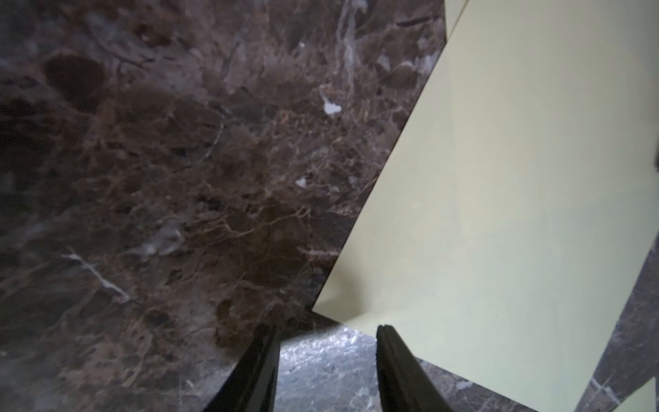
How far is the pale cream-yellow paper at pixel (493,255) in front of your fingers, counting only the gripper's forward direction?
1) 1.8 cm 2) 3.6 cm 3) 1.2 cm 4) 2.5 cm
2)
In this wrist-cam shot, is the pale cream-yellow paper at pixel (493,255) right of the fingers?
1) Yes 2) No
1)
